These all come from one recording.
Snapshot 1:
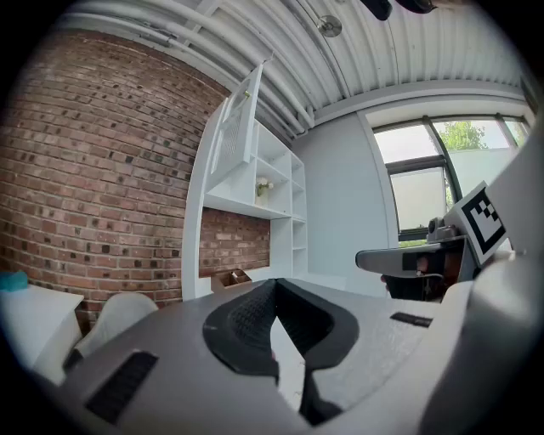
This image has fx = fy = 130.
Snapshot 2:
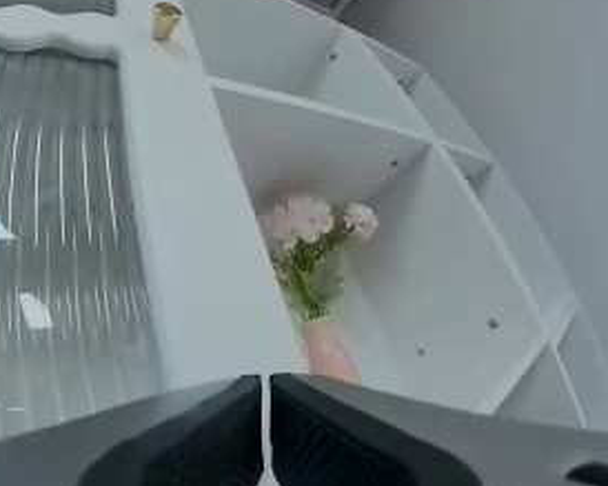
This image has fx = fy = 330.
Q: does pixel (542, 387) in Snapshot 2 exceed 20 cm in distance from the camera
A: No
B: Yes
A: B
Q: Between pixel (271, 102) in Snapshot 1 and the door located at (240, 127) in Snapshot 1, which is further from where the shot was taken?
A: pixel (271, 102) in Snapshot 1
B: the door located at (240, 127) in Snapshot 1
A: A
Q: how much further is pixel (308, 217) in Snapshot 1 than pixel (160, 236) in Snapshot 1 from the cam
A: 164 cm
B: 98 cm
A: B
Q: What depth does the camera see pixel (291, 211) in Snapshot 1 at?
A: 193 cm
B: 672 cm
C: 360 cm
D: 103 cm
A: D
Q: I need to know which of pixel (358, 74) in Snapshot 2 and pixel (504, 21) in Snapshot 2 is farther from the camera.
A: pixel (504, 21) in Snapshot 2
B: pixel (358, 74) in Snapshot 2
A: A
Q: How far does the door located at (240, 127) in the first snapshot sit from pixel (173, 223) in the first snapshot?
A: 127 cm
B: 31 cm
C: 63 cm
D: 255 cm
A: C
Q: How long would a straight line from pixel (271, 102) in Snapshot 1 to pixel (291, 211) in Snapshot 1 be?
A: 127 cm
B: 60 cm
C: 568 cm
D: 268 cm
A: A
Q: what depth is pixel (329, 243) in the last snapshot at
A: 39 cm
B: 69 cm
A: A
